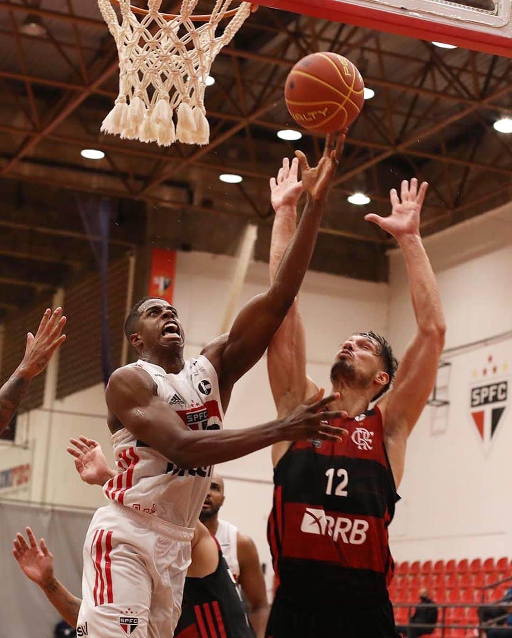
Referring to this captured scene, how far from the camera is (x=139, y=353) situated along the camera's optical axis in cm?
447

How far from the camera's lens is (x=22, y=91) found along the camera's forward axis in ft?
55.4

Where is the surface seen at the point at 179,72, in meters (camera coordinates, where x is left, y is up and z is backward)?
(0.47, 1.52, -6.34)

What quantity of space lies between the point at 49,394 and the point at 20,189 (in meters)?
3.54

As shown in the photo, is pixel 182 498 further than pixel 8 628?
No

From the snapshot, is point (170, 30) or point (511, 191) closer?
point (170, 30)

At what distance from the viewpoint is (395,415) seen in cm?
462

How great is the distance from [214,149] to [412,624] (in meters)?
8.75

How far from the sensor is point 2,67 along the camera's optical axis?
15938mm

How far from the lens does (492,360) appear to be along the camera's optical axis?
16.8 m

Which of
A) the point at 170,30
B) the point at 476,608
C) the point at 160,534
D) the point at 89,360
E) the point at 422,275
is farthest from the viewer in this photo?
the point at 89,360

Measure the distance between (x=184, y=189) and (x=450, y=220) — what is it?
4.76 meters

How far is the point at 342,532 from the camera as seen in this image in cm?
430

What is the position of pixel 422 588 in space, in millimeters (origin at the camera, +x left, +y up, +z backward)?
(-2610, -4233, -16203)

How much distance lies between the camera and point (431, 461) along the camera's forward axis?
17844 millimetres

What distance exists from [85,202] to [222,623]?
43.6 feet

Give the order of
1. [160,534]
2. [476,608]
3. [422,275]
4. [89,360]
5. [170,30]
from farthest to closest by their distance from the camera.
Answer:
1. [89,360]
2. [476,608]
3. [170,30]
4. [422,275]
5. [160,534]

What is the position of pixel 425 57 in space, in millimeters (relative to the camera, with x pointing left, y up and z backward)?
(-2556, 3954, -15602)

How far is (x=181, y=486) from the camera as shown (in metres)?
4.02

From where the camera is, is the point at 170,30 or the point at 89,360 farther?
the point at 89,360

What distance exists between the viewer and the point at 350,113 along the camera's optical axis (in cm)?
468

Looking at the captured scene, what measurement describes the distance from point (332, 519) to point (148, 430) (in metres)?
0.94

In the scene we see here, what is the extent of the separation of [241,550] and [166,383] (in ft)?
8.45
